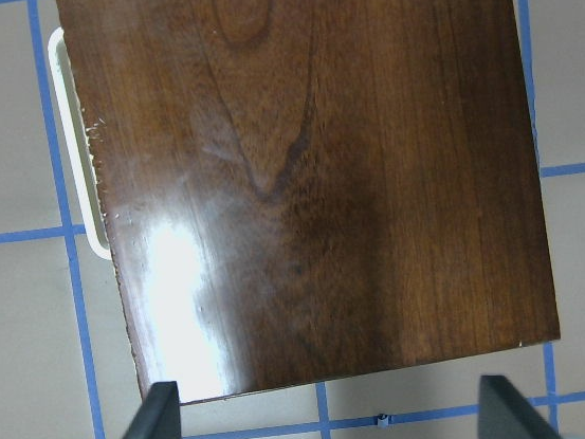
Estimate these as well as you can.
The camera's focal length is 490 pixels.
Is the spot at pixel (472,253) or is the spot at pixel (508,364) the farther one from the camera? Answer in a sentence.
Out of the spot at pixel (472,253) and the spot at pixel (508,364), the one further from the camera is the spot at pixel (508,364).
Looking at this photo, what's the depth of the spot at pixel (538,306)? Round it. Answer in a sentence.
The estimated depth of the spot at pixel (538,306) from the camera is 30 centimeters.
Distance, the spot at pixel (93,108) to the spot at pixel (508,364)? Round it. Answer in a sentence.
The direct distance between the spot at pixel (93,108) and the spot at pixel (508,364) works out to 47 centimeters.
